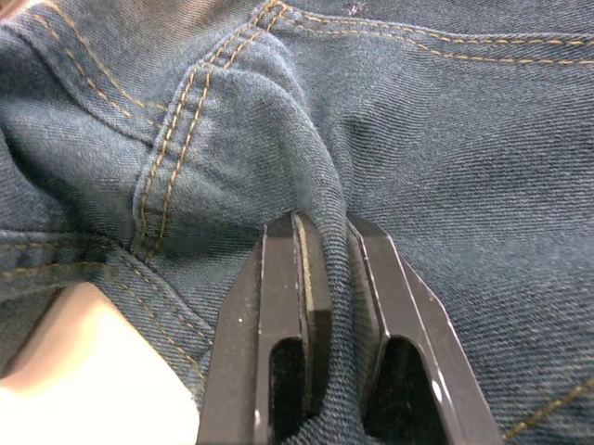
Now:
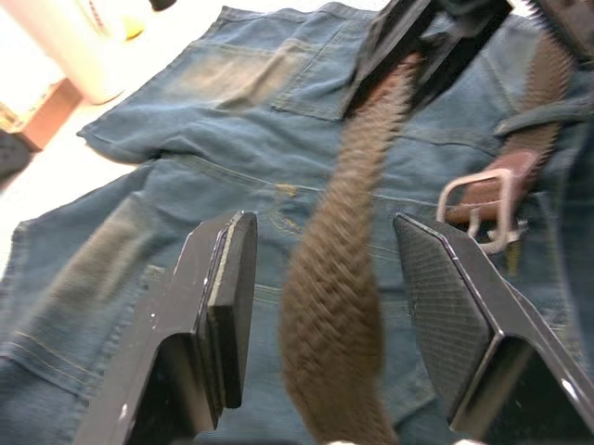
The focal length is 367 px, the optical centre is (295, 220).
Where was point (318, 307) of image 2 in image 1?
moved
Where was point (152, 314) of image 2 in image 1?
on the gripper
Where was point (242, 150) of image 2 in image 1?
out of view
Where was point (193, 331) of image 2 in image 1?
on the gripper
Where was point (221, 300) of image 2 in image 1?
on the gripper
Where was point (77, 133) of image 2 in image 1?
out of view
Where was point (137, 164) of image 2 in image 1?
out of view
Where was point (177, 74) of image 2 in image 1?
out of view
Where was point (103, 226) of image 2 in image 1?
out of view
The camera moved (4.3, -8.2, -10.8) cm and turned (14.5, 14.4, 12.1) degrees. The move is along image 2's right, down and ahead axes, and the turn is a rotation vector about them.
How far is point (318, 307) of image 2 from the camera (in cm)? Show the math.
Match in image 1: it moved, so can't triangulate
Estimated depth: about 9.2 cm
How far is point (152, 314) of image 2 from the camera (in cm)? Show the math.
Match in image 1: it moves with the camera, so can't triangulate
Estimated depth: about 6.2 cm
